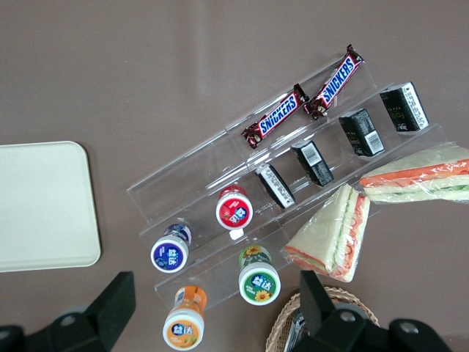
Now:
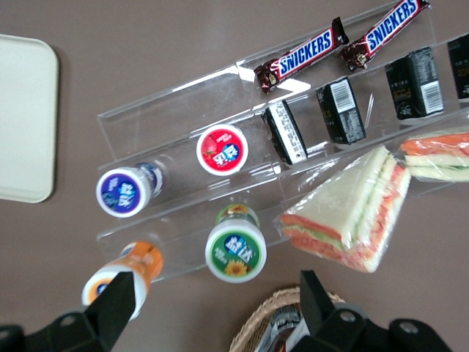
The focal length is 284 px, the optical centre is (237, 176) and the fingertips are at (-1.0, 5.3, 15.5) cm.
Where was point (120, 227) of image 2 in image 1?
[170, 278]
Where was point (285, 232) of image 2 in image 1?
[289, 258]
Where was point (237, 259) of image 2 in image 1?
[261, 290]
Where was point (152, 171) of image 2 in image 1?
[183, 231]
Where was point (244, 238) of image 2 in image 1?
[264, 275]
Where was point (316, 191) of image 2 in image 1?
[305, 228]
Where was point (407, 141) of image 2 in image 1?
[362, 178]
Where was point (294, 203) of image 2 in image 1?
[292, 236]
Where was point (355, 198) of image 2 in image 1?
[330, 234]
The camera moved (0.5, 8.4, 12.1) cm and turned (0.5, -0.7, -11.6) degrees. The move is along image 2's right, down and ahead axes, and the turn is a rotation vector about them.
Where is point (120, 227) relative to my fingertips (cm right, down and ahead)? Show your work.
In image 1: (170, 278)
Lens distortion: small
Corrected for the turn = (170, 278) rotated by (-0.5, 0.7, 11.6) degrees = (154, 265)
Shift in y = 265 − 227 = 38 px
Pixels from centre = 265 − 176 = 89 px
Depth = (focal length × move down − pixels from centre × move ahead) / shift = (284 × 8.4 − 89 × 12.1) / 38 = (2385.6 − 1076.9) / 38 = 1308.7 / 38 = 34.4 cm
Right of the camera ≈ -14.4 cm
Down from the camera ≈ 6.3 cm
From the fingertips = (right, down, depth) − fingertips = (-14.4, 6.3, 34.4) − (-1.0, 5.3, 15.5) = (-13.4, 1.0, 18.9) cm
If I closed now, would that point be between the fingertips? no
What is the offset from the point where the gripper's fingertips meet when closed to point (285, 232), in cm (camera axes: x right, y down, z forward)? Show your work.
In image 1: (289, 258)
Lens distortion: small
Corrected for the turn = (289, 258) rotated by (-0.5, 0.7, 11.6) degrees = (275, 270)
Shift in y = 270 − 232 = 38 px
Pixels from centre = 270 − 176 = 94 px
Depth = (focal length × move down − pixels from centre × move ahead) / shift = (284 × 8.4 − 94 × 12.1) / 38 = (2385.6 − 1137.4) / 38 = 1248.2 / 38 = 32.8 cm
Right of the camera = (x − centre x) × depth / focal length = (285 − 237) × 32.8 / 284 = 5.5 cm
Down from the camera = (y − centre y) × depth / focal length = (232 − 176) × 32.8 / 284 = 6.5 cm
From the fingertips = (right, down, depth) − fingertips = (5.5, 6.5, 32.8) − (-1.0, 5.3, 15.5) = (6.5, 1.2, 17.3) cm
If I closed now, would that point be between the fingertips? no
